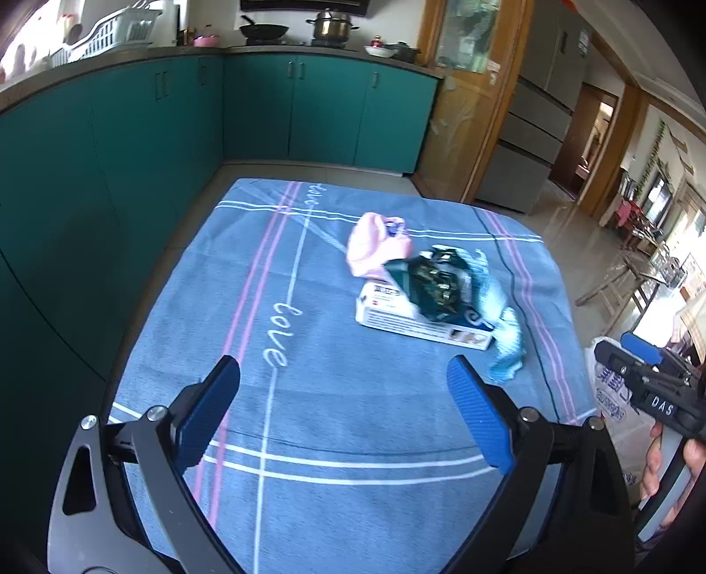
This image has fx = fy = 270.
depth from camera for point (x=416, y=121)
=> 56.7 in.
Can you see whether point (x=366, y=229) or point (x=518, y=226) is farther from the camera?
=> Point (x=518, y=226).
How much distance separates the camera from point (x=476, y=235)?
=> 15.1 in.
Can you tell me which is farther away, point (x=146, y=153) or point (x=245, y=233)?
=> Point (x=146, y=153).
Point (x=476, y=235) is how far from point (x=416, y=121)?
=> 56.6 in.
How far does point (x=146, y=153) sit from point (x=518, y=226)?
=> 41.0 in.
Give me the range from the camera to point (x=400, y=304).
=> 9.6 in.
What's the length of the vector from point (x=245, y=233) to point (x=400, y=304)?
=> 8.1 in.
